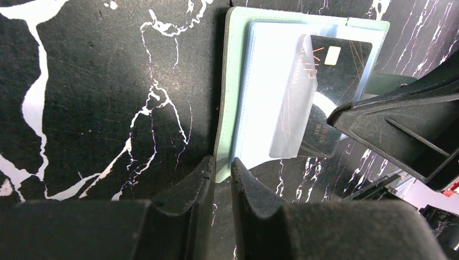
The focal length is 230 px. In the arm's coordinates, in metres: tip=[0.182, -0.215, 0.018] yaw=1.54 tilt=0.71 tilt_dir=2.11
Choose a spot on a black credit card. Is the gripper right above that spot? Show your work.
Black credit card: at (338, 67)
Where the gripper would land: (221, 160)
Gap right in the image ~ 0.078 m
Gap up in the image ~ 0.051 m
Image right, in the arm's axes = (cos(yaw), sin(yaw)) = (cos(1.54), sin(1.54)) = (0.031, 1.000)
Image up, in the arm's axes = (-sin(yaw), cos(yaw)) = (-1.000, 0.031)
Move = gap right * image right + gap up * image up = 0.078 * (0.031, 1.000) + 0.051 * (-1.000, 0.031) = (-0.049, 0.080) m
New position = tip + move = (0.182, -0.215) + (-0.049, 0.080) = (0.133, -0.135) m
Length of the move = sqrt((-0.049)**2 + 0.080**2) = 0.094 m
Lined up (within 0.02 m)? 0.094 >= 0.02, so no
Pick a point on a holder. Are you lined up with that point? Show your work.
Holder: at (271, 81)
Where the gripper would land: (221, 160)
Gap right in the image ~ 0.030 m
Gap up in the image ~ 0.048 m
Image right, in the arm's axes = (cos(yaw), sin(yaw)) = (cos(1.54), sin(1.54)) = (0.031, 1.000)
Image up, in the arm's axes = (-sin(yaw), cos(yaw)) = (-1.000, 0.031)
Move = gap right * image right + gap up * image up = 0.030 * (0.031, 1.000) + 0.048 * (-1.000, 0.031) = (-0.047, 0.031) m
New position = tip + move = (0.182, -0.215) + (-0.047, 0.031) = (0.135, -0.184) m
Length of the move = sqrt((-0.047)**2 + 0.031**2) = 0.056 m
Lined up (within 0.02 m)? 0.056 >= 0.02, so no
